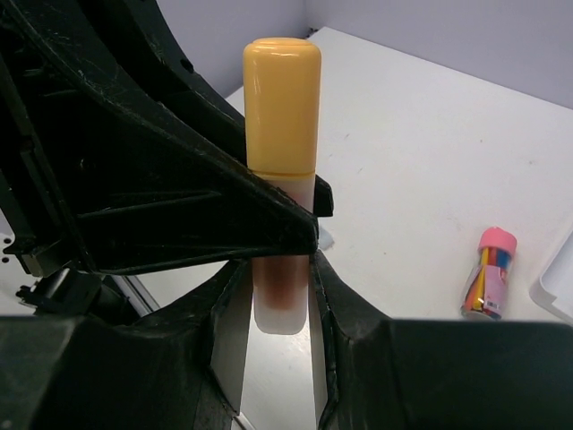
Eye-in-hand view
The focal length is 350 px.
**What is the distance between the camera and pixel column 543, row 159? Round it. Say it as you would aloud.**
fifty-four centimetres

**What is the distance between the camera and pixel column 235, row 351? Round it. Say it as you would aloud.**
ten centimetres

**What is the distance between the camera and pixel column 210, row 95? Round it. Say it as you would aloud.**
fourteen centimetres

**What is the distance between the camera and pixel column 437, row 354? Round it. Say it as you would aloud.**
three centimetres

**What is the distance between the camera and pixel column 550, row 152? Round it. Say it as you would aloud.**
fifty-five centimetres

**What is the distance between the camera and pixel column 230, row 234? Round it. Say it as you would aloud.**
twelve centimetres

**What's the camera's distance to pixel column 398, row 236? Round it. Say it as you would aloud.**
fifty-one centimetres

